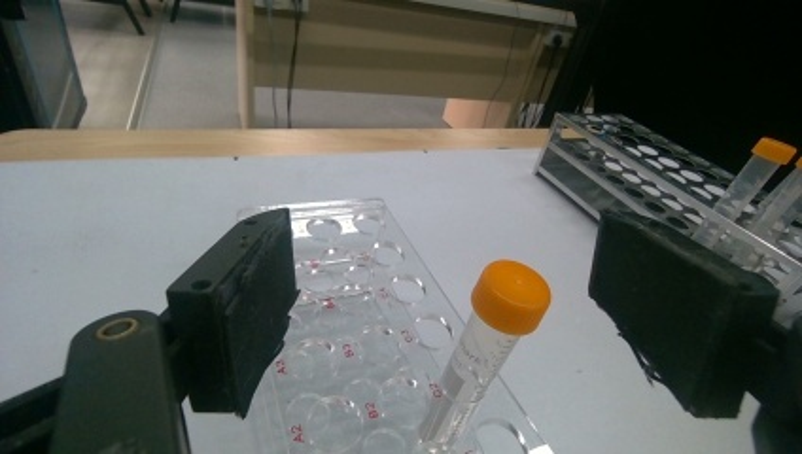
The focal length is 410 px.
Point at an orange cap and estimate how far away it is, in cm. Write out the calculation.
Location: (511, 296)
Edges: (477, 280), (543, 313)
Span in pixels = sqrt((543 - 477)^2 + (313 - 280)^2) = 74 px
Real span: about 2.0 cm
Depth = focal length * real span / span in pixels = 410 * 2.0 / 74 = 11.1 cm
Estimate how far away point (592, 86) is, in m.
1.482
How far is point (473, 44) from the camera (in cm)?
159.4
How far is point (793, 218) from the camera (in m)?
0.304
